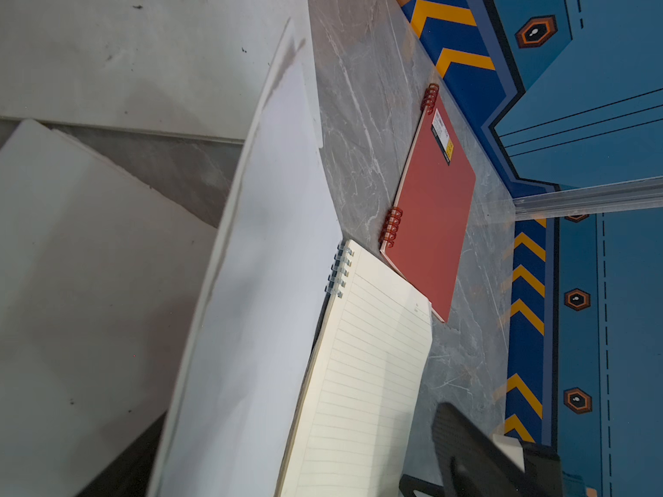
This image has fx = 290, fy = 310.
Q: Which of the lined page at (347, 449) or the label at (439, 130) could a straight wire from the camera reach using the shorter length?
A: the lined page
Q: If you rotated this photo by 180 degrees, would the lined page at (347, 449) be the higher of the two, compared with the red notebook at (422, 234)?
A: yes
Q: Which side of the gripper, right or left, faces away from the label at (439, 130) in the camera image?
A: left
Q: Bucketing x into two bins where bin 0 is the right half, which does the label at (439, 130) fall in, column 1 or column 0?
A: column 0
Q: If the camera were focused on the label at (439, 130), would switching to the lined page at (347, 449) mean focusing farther away?
A: no
